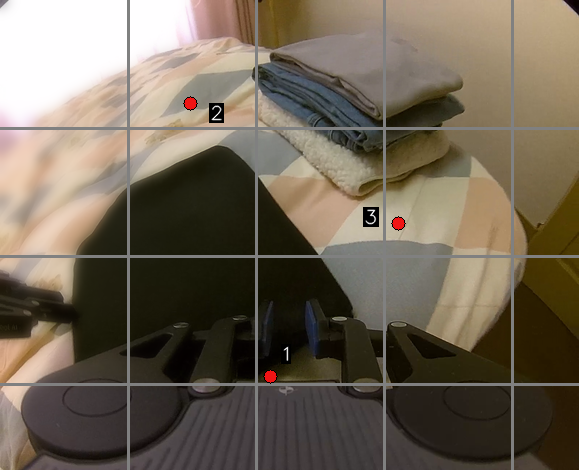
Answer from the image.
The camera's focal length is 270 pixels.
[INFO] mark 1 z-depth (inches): 6.7
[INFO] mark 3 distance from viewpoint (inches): 10.1
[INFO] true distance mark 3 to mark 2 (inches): 18.5
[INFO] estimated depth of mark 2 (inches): 18.9
